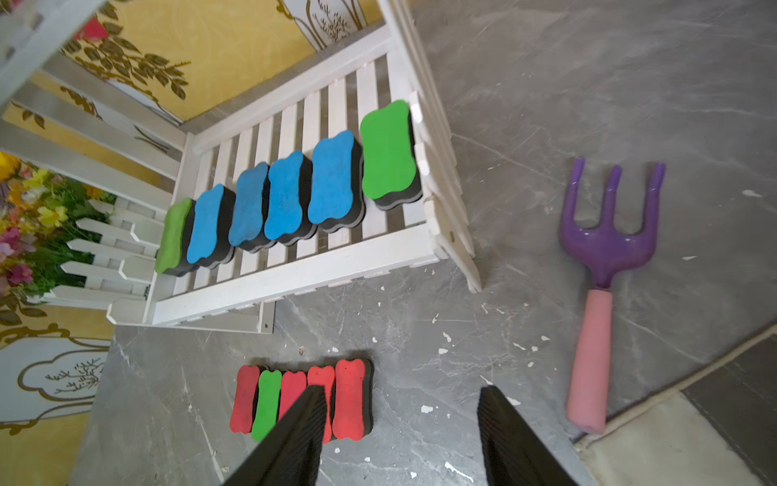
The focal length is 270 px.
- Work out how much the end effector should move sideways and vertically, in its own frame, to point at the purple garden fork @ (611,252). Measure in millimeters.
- Aligning the claw with the purple garden fork @ (611,252) in the tool frame takes 188 millimeters right and 26 millimeters down.
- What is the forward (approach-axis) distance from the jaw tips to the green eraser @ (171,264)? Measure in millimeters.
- The approach-axis offset between the TCP and the green eraser @ (171,264) is 154 millimeters.
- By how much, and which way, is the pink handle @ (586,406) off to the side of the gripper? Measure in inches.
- The lateral move that lines the hand up with the pink handle @ (586,406) is 5.6 inches right.
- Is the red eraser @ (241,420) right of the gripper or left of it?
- With respect to the fingers, the red eraser @ (241,420) is located on the left.
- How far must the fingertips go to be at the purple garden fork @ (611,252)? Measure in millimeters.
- The Euclidean distance from the gripper fingertips to the purple garden fork @ (611,252) is 244 millimeters.
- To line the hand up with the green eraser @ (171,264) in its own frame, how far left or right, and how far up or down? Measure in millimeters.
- Aligning the claw with the green eraser @ (171,264) in gripper coordinates takes 211 millimeters left and 40 millimeters down.
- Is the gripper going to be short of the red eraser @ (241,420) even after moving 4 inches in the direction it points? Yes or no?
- yes
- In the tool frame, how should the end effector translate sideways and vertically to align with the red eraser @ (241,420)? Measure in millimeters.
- The in-plane displacement from the gripper axis to the red eraser @ (241,420) amounts to 191 millimeters left and 239 millimeters down.
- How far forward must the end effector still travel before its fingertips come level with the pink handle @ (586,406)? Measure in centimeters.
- The approach depth from the fingertips to the pink handle @ (586,406) is about 7.3 centimeters.
